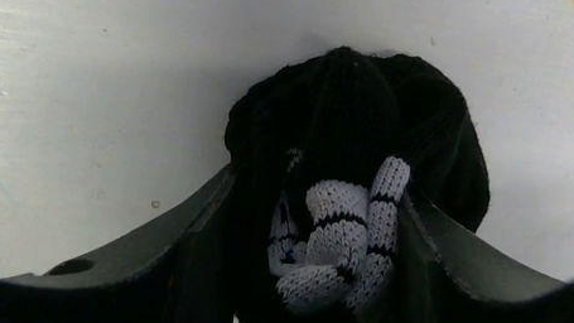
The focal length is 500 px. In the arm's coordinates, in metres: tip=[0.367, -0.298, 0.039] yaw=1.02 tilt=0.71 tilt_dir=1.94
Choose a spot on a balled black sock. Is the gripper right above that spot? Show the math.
Balled black sock: at (353, 111)
Spot straight below the gripper: (319, 179)
Gap right in the image: about 0.001 m
Gap up in the image: about 0.027 m
Image right, in the arm's axes = (cos(yaw), sin(yaw)) = (cos(1.02), sin(1.02)) = (0.523, 0.852)
Image up, in the arm's axes = (-sin(yaw), cos(yaw)) = (-0.852, 0.523)
Move = gap right * image right + gap up * image up = 0.001 * (0.523, 0.852) + 0.027 * (-0.852, 0.523) = (-0.022, 0.015) m
New position = tip + move = (0.367, -0.298) + (-0.022, 0.015) = (0.345, -0.283) m
Distance to move = sqrt((-0.022)^2 + 0.015^2) = 0.027 m
Lined up (within 0.02 m)? 0.027 >= 0.02, so no
